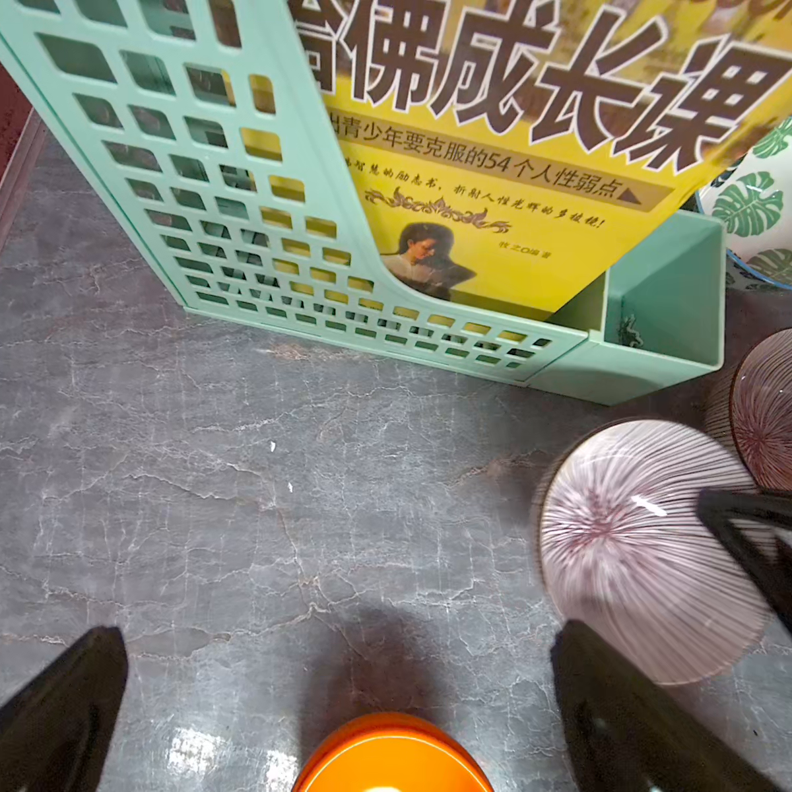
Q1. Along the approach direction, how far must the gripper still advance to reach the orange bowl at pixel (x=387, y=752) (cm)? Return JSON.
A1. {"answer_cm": 5.9}

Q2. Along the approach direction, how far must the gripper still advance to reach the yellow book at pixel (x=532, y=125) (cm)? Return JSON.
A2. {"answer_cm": 10.3}

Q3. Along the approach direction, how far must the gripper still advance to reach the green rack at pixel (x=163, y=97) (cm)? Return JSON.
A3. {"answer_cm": 11.3}

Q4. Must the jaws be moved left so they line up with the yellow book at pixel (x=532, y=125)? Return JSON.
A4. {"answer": false}

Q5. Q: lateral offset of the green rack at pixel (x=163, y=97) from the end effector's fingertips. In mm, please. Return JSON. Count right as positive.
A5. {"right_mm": -58}

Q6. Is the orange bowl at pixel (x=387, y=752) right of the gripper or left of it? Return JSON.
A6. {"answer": "right"}

